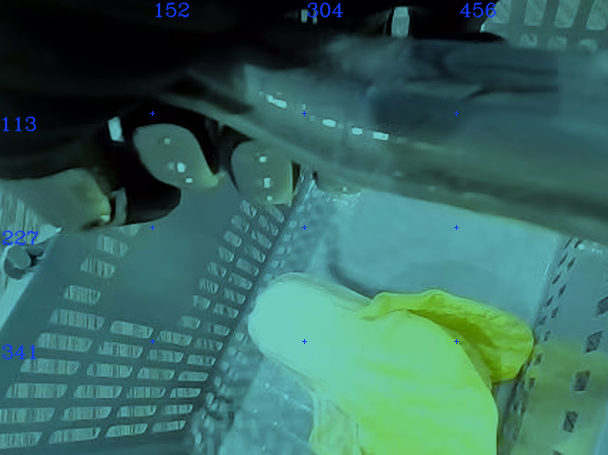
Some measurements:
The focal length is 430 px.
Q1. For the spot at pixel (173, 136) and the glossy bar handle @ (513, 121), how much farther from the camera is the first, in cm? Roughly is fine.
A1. 3

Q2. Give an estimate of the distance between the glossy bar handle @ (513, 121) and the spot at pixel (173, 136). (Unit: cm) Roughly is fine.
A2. 6

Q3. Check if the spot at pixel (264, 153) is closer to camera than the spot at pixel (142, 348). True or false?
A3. True

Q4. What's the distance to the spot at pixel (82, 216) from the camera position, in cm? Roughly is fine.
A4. 9

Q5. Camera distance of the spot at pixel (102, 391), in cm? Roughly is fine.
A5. 27

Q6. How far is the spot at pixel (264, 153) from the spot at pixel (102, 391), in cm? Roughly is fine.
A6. 25

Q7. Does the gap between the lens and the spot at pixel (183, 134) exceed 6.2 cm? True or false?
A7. True

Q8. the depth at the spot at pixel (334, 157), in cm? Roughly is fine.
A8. 6

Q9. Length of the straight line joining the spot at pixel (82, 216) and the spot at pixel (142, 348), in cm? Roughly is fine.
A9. 21

